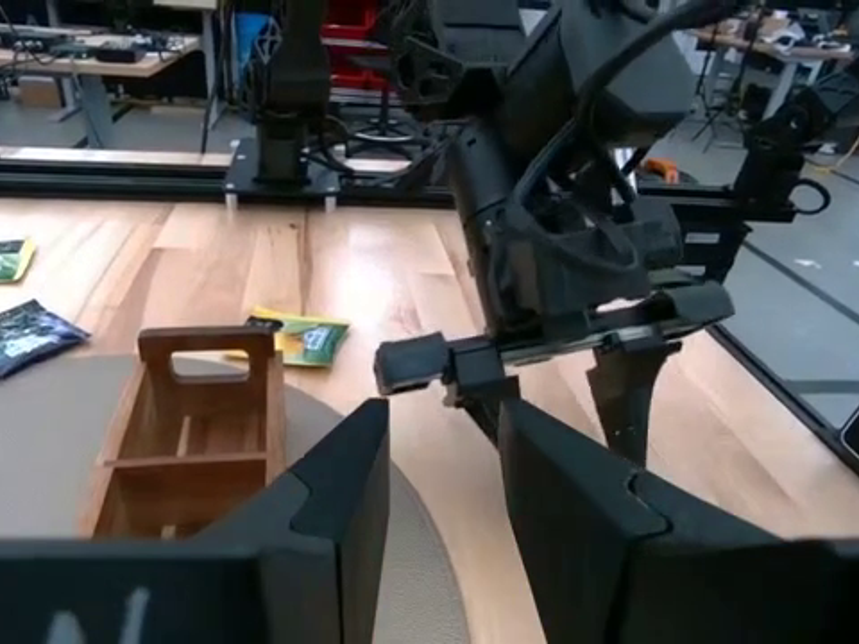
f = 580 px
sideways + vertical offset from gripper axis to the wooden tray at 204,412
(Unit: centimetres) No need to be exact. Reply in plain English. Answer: It's 12 cm to the left and 10 cm down in the gripper's frame.
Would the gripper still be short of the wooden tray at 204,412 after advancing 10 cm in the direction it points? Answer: Yes
